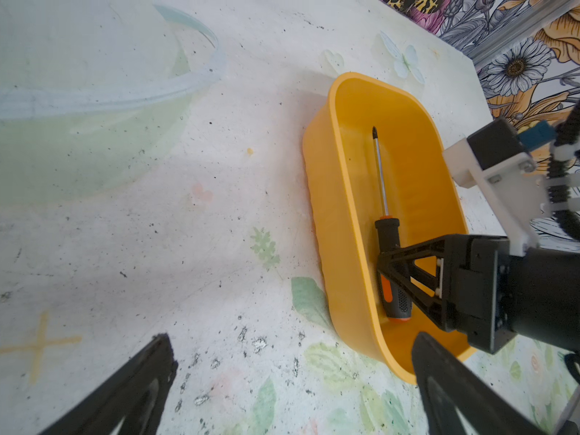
What's farther from the viewpoint: pixel column 62, row 361 or the screwdriver @ column 387, row 233? Answer in JSON. -> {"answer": "screwdriver @ column 387, row 233"}
Using depth, how far is the bin @ column 335, row 226 from the screwdriver @ column 387, row 233, in centimetres? No need to be exact. Answer in JSON. -> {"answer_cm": 9}
How far does the bin @ column 335, row 226 lie from the point of view of this shot, in centimetres? No need to be exact. Answer in JSON. -> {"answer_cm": 20}
Quick one: pixel column 99, row 124 or pixel column 451, row 392, which is farther out from the camera? Answer in JSON. -> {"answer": "pixel column 99, row 124"}
